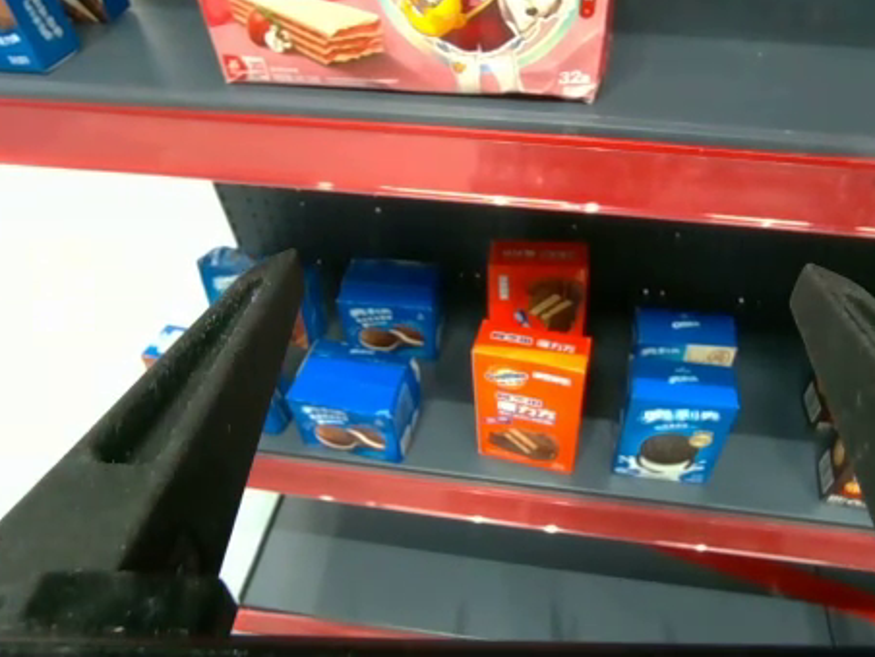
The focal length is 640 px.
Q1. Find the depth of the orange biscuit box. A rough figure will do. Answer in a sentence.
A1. From the lens, the orange biscuit box is about 58 centimetres away.

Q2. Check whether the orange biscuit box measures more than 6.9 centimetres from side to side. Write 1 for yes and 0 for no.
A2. 1

